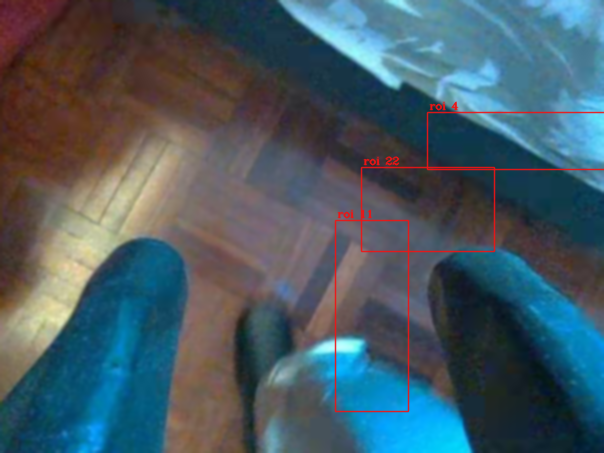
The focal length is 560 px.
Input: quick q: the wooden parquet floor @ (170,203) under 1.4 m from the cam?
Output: Yes
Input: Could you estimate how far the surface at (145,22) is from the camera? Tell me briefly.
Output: 0.639 m.
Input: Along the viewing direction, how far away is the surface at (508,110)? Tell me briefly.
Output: Estimated at 0.448 m.
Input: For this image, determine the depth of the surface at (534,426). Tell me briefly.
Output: I'd estimate 0.068 m.
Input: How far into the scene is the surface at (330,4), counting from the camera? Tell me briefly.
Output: Somewhere near 0.408 m.
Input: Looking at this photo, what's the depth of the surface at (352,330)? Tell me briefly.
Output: 0.677 m or so.
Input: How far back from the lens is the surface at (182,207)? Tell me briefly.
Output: Roughly 0.649 m.
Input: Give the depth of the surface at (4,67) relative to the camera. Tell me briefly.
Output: I'd say 0.615 m.
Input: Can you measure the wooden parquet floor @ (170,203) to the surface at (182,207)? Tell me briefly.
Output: Looks like 0.015 m.
